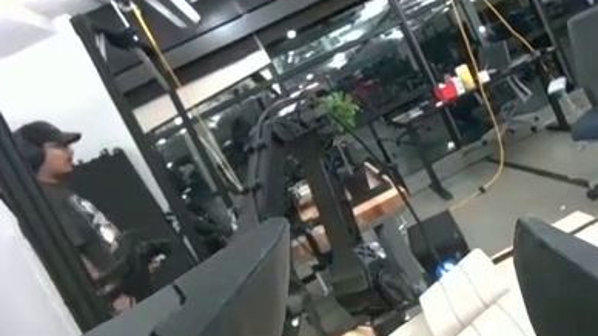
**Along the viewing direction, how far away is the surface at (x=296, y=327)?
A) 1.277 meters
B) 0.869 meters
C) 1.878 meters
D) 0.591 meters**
D) 0.591 meters

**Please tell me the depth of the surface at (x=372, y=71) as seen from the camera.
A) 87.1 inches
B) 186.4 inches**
B) 186.4 inches

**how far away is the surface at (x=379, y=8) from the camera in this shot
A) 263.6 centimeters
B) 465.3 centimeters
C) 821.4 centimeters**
B) 465.3 centimeters

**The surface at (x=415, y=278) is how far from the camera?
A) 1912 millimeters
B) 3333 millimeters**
A) 1912 millimeters

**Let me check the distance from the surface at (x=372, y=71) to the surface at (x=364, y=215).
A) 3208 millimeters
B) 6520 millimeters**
A) 3208 millimeters

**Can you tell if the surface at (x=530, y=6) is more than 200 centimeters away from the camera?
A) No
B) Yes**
B) Yes

